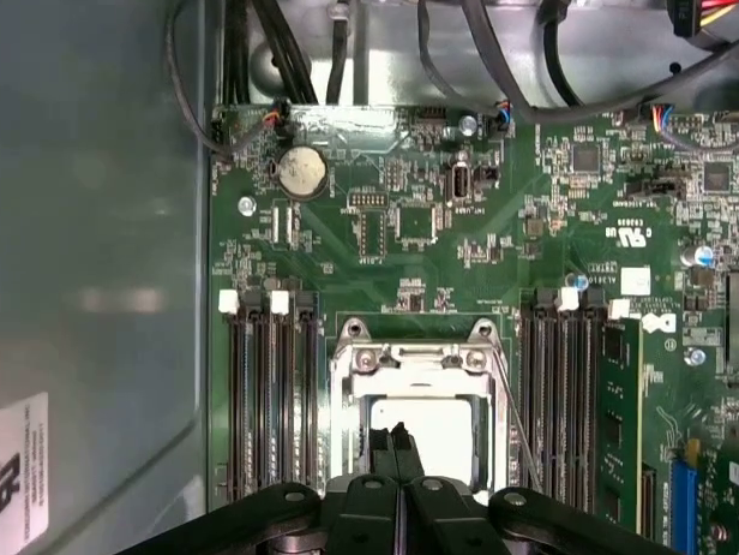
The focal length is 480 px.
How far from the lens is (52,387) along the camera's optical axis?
0.101 m

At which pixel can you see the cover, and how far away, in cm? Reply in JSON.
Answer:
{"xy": [408, 362], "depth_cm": 19.7}

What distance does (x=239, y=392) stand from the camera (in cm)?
20.0

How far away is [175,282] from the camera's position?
0.172 meters

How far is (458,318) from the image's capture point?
0.672ft

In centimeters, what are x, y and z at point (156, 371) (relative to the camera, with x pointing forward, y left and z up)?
(15.6, 7.1, -3.1)

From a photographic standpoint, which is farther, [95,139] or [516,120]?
[516,120]

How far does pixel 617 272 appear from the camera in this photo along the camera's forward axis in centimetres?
20.7

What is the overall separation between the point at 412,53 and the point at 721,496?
0.224 m

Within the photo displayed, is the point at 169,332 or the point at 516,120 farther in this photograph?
the point at 516,120

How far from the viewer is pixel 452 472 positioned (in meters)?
0.194

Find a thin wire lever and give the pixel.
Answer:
(512,406)

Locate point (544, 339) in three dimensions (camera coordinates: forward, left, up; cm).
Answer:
(20.2, -7.4, -2.6)

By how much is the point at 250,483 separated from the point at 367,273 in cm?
10.2

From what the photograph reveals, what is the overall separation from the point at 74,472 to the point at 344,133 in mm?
155

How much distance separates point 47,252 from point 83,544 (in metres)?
0.072

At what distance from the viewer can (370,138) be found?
0.205 m

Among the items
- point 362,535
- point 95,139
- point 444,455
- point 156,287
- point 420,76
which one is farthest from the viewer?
point 420,76

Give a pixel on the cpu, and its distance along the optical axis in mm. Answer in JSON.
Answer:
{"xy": [444, 424], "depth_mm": 196}

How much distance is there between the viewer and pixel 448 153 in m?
0.205
